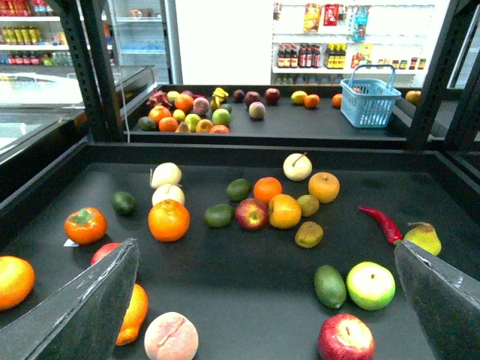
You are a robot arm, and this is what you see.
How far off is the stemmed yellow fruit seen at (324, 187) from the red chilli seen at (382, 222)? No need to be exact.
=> 17 cm
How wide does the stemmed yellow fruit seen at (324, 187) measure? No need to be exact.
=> 9 cm
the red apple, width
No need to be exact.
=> 8 cm
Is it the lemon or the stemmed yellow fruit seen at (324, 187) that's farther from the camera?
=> The lemon
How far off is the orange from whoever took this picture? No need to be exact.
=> 79 cm
